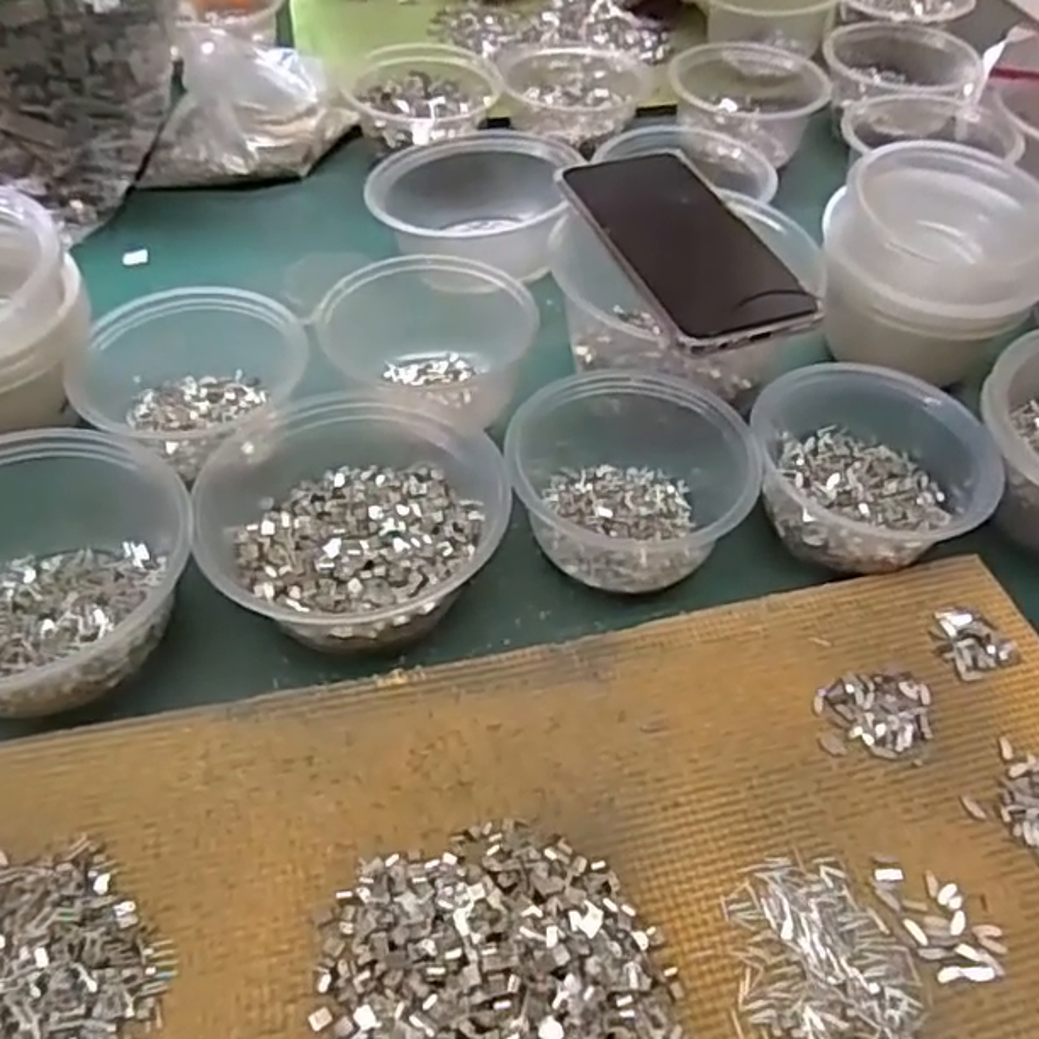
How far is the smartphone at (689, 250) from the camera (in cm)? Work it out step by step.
Edge pixels: (596, 162), (759, 340)
True size parallel to the image plane ≈ 12.6 cm
Size in the image = √((759 − 596)² + (340 − 162)²) = 241 px
Focal length ≈ 960 px
Distance from the camera = focal length × true size / size in the image = 960 × 12.6 / 241 = 50.2 cm
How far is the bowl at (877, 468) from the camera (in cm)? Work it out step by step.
Edge pixels: (761, 468), (1004, 468)
True size parallel to the image plane ≈ 12.1 cm
Size in the image = 1004 − 761 = 243 px
Distance from the camera = focal length × true size / size in the image = 960 × 12.1 / 243 = 47.8 cm
